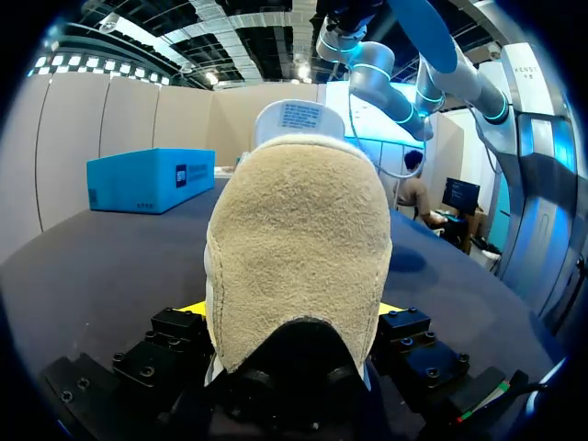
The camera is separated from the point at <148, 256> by twenty centimetres.
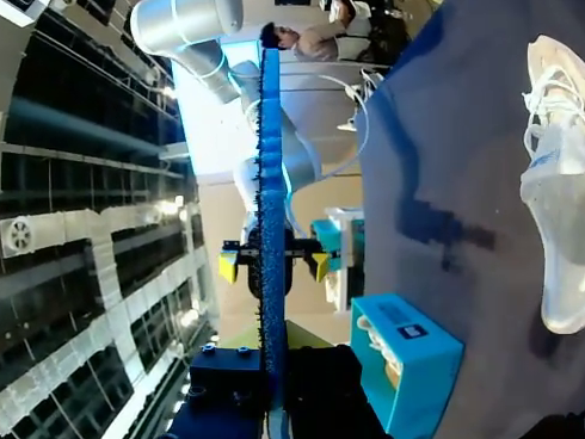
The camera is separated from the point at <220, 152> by one hundred ninety-three centimetres.
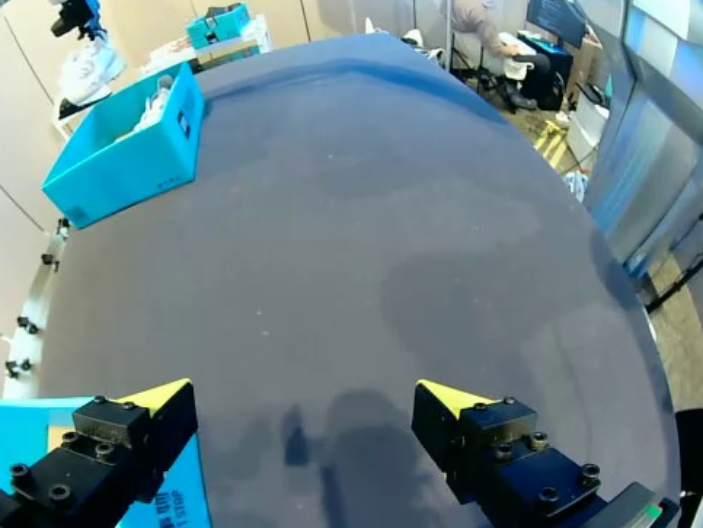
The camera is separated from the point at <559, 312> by thirty-three centimetres.
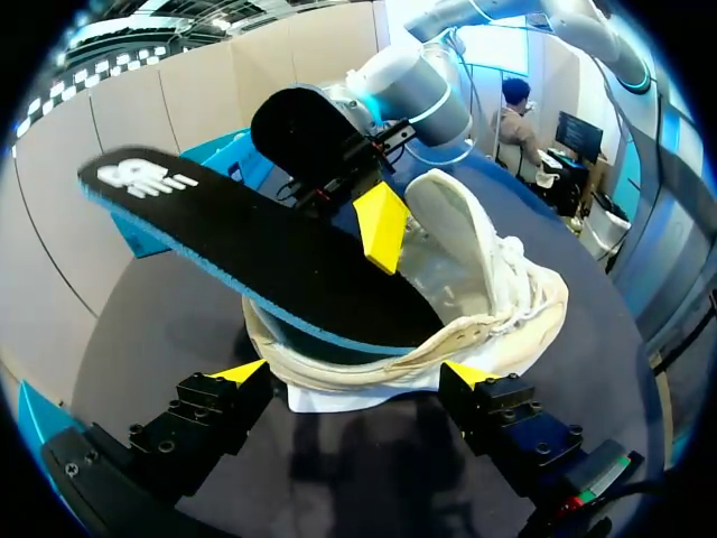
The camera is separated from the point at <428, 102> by twenty centimetres.
